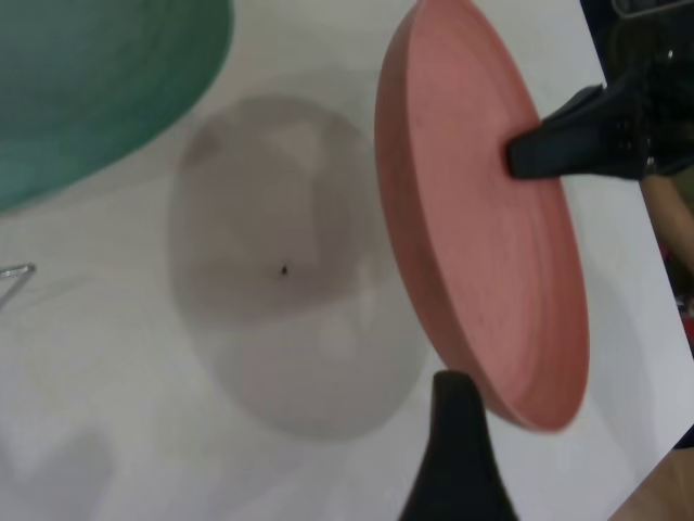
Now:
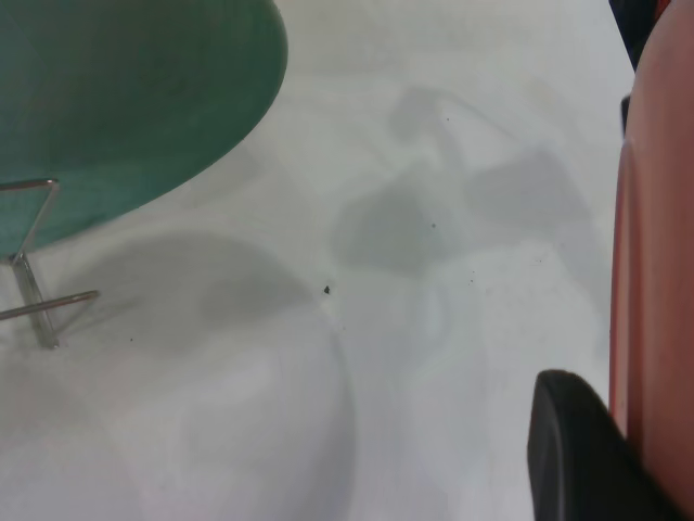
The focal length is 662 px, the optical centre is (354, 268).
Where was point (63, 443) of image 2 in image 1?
[5, 421]
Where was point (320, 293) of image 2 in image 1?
[278, 270]
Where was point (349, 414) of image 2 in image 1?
[306, 392]
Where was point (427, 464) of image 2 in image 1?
[385, 441]
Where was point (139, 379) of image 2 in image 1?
[86, 356]
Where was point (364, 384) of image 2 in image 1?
[322, 362]
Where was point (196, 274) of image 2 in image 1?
[148, 248]
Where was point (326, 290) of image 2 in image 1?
[283, 271]
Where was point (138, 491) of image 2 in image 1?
[85, 470]
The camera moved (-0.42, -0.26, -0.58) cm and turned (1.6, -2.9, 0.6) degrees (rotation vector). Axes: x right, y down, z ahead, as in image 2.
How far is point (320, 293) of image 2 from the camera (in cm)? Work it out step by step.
In image 1: (278, 270)
Lens distortion: small
Corrected for the turn = (278, 270) rotated by (-1.6, 2.9, -0.6) degrees = (312, 289)
Parallax in x = 312 - 320 = -8 px, too small to triangulate
Depth ≈ 38.0 cm
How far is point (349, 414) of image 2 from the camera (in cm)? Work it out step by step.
In image 1: (306, 392)
Lens distortion: small
Corrected for the turn = (306, 392) rotated by (-1.6, 2.9, -0.6) degrees = (341, 411)
Parallax in x = 341 - 349 = -8 px, too small to triangulate
Depth ≈ 37.3 cm
